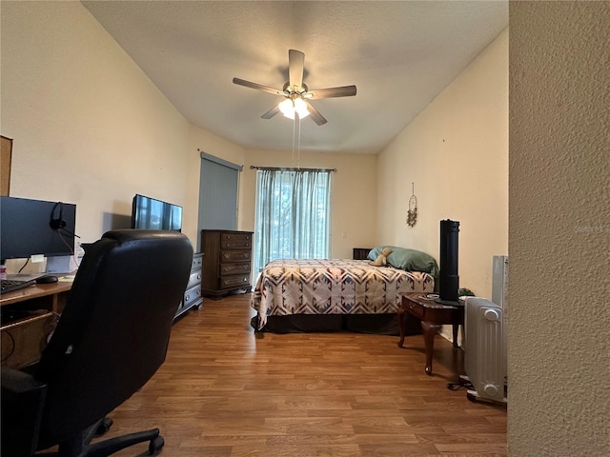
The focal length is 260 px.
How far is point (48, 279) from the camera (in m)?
1.321
